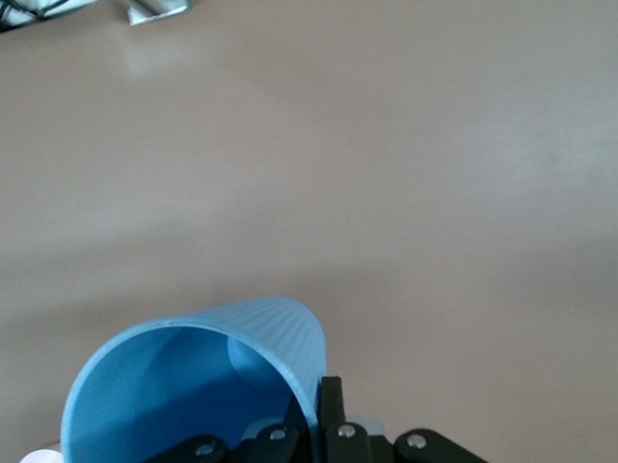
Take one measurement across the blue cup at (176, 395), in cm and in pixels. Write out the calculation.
Actual size ≈ 7.9 cm
Edge pixels: (70, 392), (315, 400)
Apparent size = √((315 - 70)² + (400 - 392)²) = 245 px
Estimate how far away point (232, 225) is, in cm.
56.2
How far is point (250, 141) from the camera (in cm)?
54.7
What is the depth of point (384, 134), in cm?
51.6
